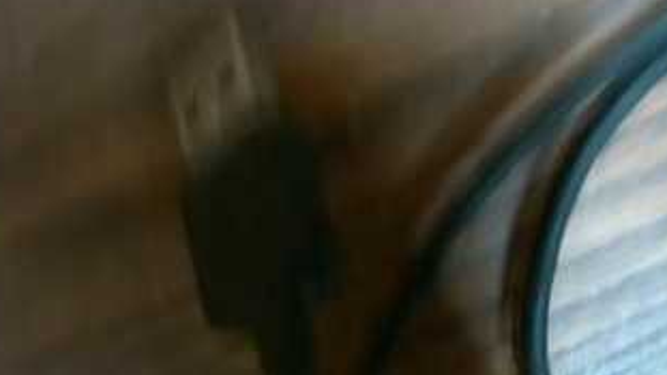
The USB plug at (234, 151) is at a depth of 0.083 meters.
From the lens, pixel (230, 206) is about 0.085 meters away.
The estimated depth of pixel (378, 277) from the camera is 0.089 meters.
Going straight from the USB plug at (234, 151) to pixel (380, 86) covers 0.018 meters.
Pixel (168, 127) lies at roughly 0.085 meters from the camera.
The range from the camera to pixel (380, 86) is 0.083 meters.
